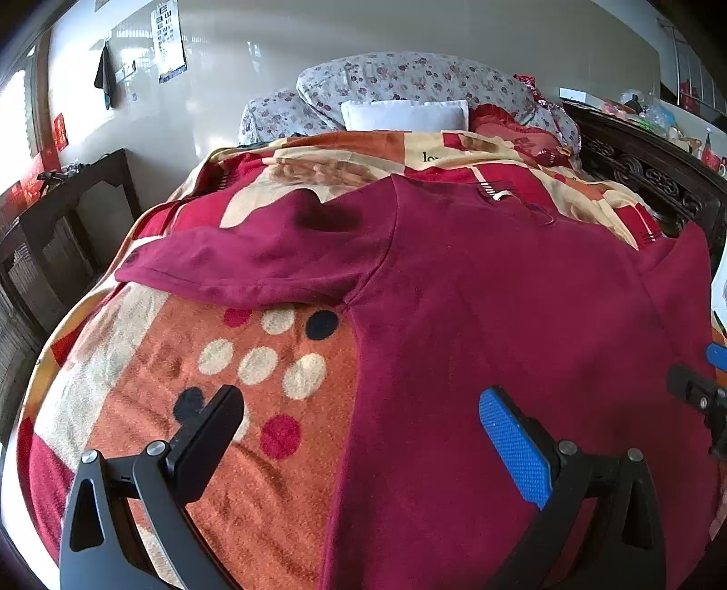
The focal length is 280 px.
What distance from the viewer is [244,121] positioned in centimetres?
78.1

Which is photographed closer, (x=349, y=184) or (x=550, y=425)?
(x=550, y=425)

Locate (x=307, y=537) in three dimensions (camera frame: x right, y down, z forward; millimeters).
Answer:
(-31, 131, 115)

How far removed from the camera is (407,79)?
706 mm

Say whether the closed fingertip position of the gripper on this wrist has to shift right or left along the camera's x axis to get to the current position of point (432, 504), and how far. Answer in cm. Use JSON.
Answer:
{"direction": "right", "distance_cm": 3.8}

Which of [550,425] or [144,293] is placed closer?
[550,425]

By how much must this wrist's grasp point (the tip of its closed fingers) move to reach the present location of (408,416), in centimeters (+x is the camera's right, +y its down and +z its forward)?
(2.8, 3.3, 3.0)

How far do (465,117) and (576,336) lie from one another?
84.5 cm

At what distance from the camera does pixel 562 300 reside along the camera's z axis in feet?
0.644

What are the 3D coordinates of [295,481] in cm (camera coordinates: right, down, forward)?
(-4.0, 10.5, 14.0)

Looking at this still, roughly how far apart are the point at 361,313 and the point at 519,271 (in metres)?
0.144

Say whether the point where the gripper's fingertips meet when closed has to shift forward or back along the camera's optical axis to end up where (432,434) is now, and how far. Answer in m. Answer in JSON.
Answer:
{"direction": "forward", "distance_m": 0.020}

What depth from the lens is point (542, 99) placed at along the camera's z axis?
707 millimetres

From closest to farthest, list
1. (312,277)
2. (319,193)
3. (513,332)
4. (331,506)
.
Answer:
1. (331,506)
2. (513,332)
3. (312,277)
4. (319,193)

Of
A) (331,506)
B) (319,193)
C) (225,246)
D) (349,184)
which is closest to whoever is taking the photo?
(331,506)

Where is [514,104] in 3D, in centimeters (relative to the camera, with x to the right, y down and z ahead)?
(55.8, -74.1, 71.1)

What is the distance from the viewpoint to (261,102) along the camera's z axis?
76.0 cm

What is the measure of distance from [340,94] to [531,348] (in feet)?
3.134

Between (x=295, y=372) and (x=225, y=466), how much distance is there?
0.286 feet

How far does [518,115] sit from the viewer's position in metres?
0.732

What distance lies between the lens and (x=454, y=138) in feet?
1.580

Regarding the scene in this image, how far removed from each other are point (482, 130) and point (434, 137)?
417mm

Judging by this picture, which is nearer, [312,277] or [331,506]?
[331,506]

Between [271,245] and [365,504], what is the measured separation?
221 mm

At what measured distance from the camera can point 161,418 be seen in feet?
0.535

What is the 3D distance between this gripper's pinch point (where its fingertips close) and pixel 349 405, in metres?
0.058

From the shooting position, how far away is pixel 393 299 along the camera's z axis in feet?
0.723
